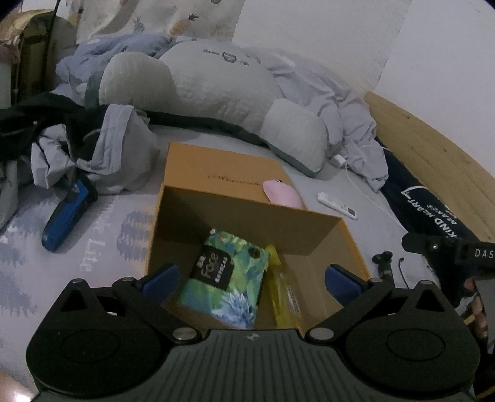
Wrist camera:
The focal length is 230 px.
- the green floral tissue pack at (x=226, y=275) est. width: 8.8 centimetres
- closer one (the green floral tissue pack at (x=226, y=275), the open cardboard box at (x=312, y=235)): the green floral tissue pack
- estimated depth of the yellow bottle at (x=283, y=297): 31.5 centimetres
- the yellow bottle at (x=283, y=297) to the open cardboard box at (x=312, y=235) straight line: 12.5 centimetres
